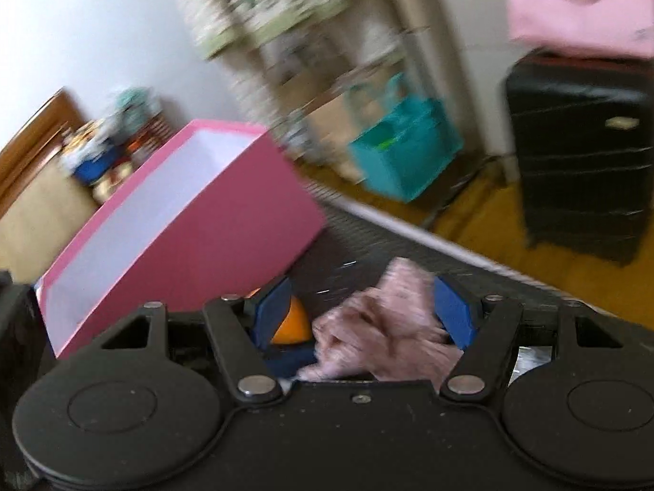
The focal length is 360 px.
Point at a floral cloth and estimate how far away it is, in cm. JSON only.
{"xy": [390, 330], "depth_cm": 18.0}
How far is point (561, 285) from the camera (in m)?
0.810
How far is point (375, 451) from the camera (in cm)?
4.3
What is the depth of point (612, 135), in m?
0.542
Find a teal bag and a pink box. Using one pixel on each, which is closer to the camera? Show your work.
Teal bag: pixel (404, 149), depth: about 97.7 cm
Pink box: pixel (176, 225), depth: about 23.0 cm
Compare the depths: 23.0 < 97.7
Closer to the camera: pink box
